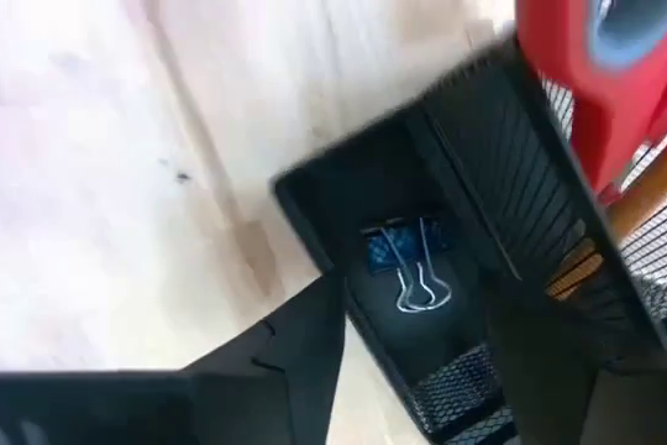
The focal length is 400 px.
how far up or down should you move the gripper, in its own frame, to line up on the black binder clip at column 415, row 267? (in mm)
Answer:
21 millimeters down
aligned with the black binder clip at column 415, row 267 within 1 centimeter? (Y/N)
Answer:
N
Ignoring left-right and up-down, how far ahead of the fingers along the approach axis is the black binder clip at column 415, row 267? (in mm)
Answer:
54 millimeters
